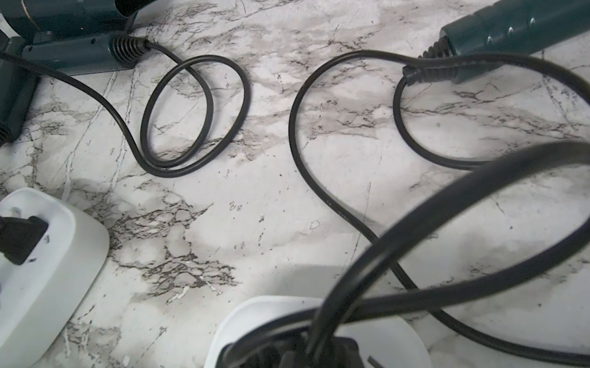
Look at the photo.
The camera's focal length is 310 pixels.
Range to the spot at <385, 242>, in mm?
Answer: 64
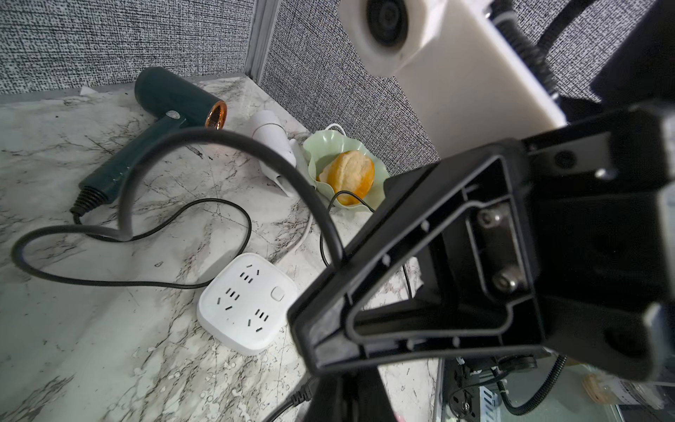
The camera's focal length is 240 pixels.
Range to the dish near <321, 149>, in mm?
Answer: 524
